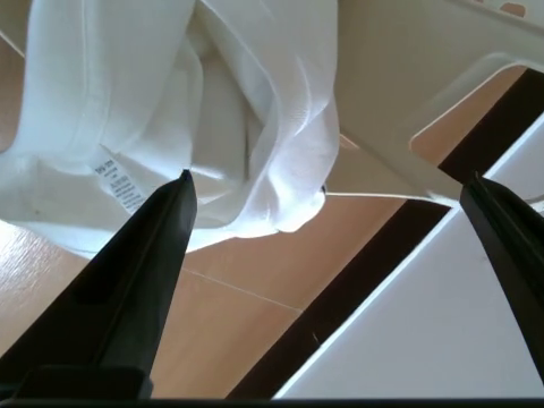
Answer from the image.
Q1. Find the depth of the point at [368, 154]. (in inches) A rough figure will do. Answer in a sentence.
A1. That's 11 inches.

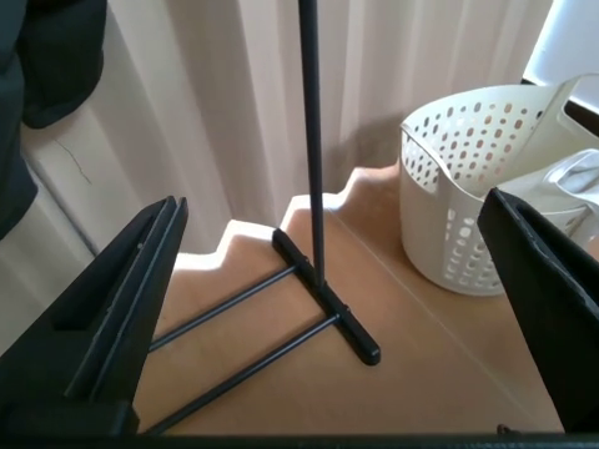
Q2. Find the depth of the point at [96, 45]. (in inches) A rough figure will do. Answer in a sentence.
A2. That's 20 inches.

